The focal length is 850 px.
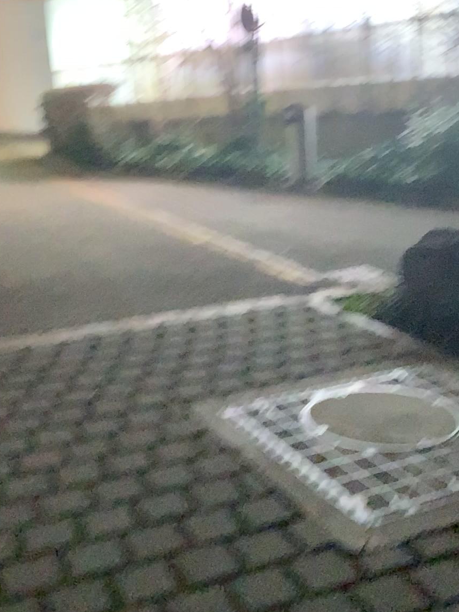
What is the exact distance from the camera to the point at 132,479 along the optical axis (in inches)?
127

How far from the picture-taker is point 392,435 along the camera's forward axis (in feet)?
11.5

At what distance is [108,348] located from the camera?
4668 mm

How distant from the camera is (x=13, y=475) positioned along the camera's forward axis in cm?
331

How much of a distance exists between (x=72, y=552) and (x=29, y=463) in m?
0.72

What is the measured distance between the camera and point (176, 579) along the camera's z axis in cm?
259

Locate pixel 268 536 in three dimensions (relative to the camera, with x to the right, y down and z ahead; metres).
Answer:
(0.13, 0.73, 2.81)

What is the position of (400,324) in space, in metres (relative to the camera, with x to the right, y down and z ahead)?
(0.97, 0.10, 4.82)

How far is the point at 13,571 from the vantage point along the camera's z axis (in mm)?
2674

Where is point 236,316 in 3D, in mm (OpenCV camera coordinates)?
(41, 57, 4933)

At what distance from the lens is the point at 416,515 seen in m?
2.92

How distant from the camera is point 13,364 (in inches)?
179

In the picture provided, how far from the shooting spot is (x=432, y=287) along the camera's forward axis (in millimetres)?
4904
